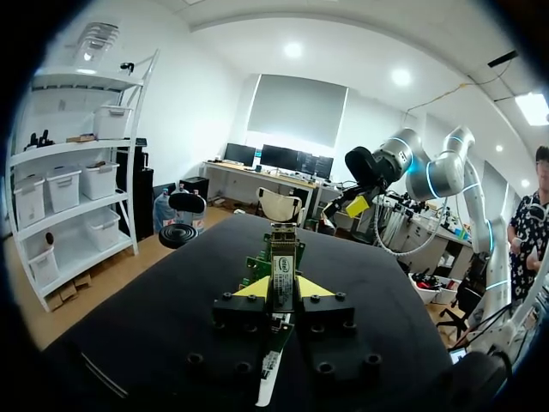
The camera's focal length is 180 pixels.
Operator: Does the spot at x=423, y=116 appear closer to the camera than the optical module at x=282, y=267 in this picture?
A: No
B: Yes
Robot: A
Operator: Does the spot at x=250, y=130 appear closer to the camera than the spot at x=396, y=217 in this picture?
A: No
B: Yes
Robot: A
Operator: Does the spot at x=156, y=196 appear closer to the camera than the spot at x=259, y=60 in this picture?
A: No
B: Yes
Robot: B
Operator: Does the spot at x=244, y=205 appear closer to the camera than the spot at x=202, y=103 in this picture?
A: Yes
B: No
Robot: B
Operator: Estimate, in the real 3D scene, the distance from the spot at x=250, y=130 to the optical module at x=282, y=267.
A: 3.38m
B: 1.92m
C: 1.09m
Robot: A
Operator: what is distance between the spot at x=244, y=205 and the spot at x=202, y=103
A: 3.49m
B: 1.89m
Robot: B
